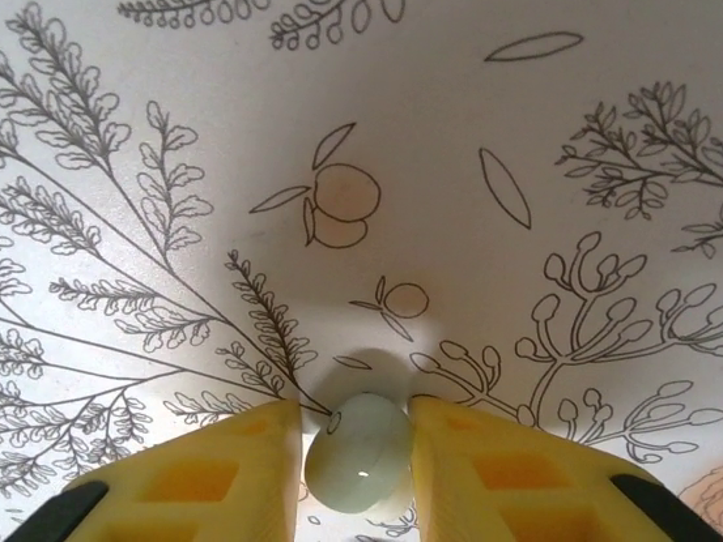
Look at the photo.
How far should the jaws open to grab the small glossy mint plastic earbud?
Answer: 0.018 meters
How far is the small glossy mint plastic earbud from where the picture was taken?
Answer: 0.087 meters
